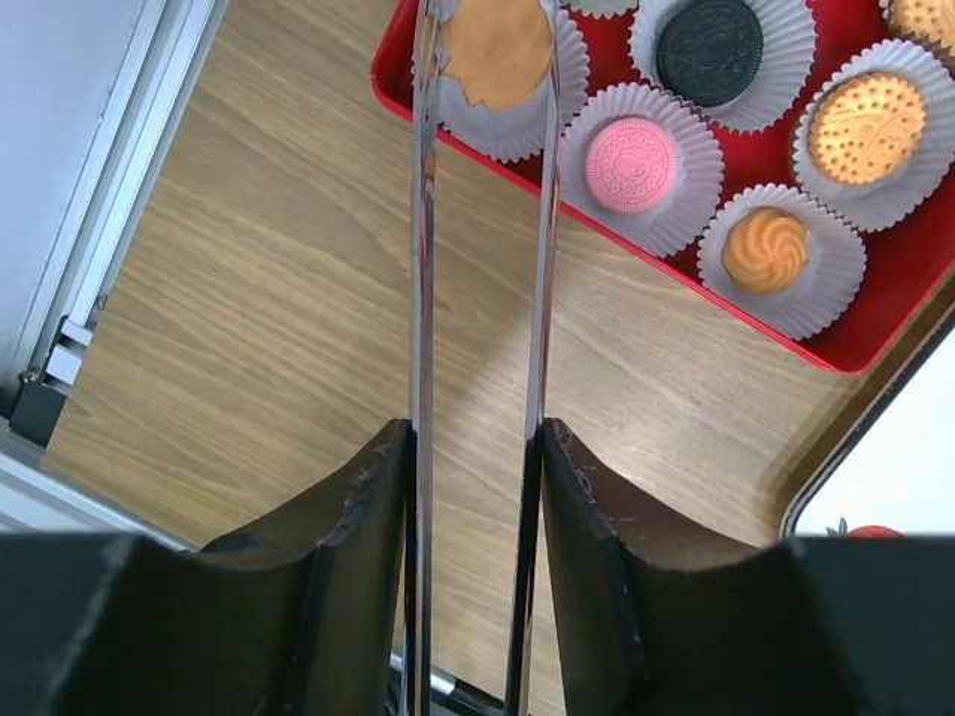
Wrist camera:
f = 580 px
<question>From fingertips to the red box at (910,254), what's the distance?</question>
<answer>Distance from the claw tips to the red box is estimated at 23.6 cm.</answer>
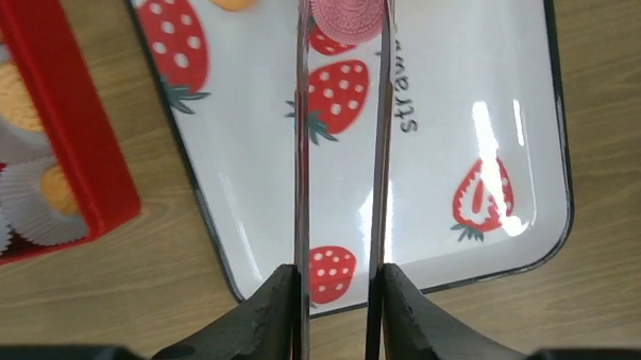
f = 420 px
<question>From fingertips to the red box at (34,23), what's the distance?</question>
<answer>Distance from the claw tips to the red box at (34,23) is estimated at 25.7 cm.</answer>
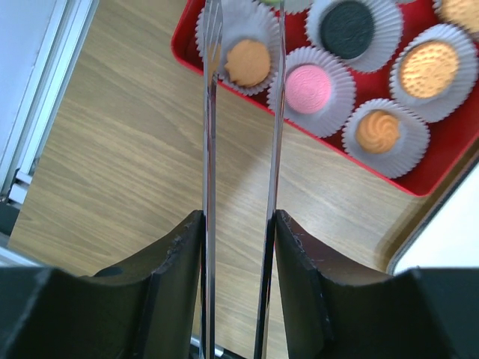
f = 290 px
<question>From fingertips to the pink cookie at (308,90), what's the distance?</question>
<answer>Distance from the claw tips to the pink cookie at (308,90) is estimated at 17.3 cm.</answer>
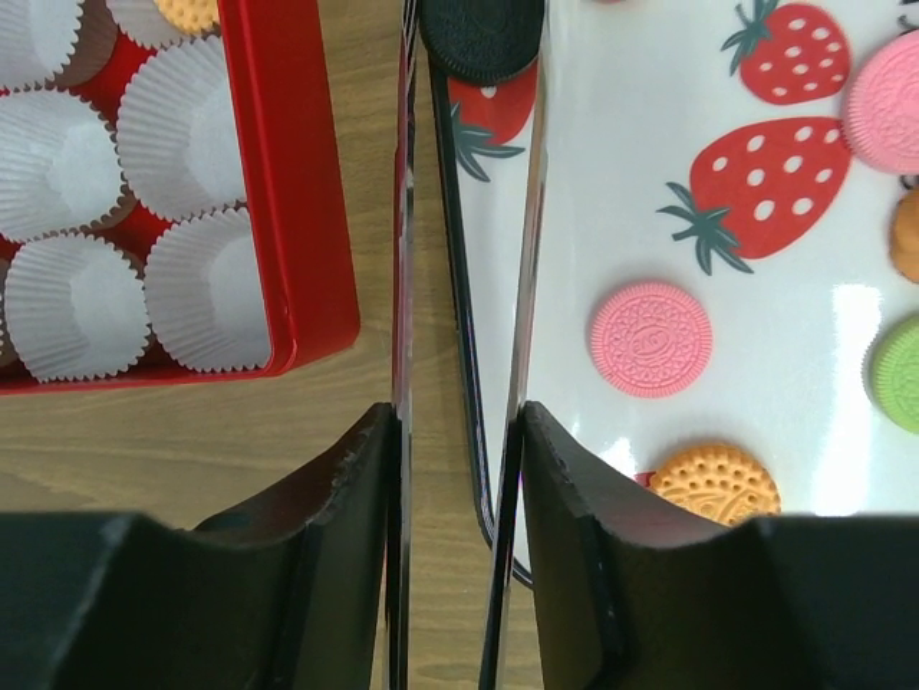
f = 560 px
<question>From fingertips to the tray at (646,92), what's the distance?</question>
<answer>Distance from the claw tips to the tray at (646,92) is estimated at 14.1 cm.</answer>
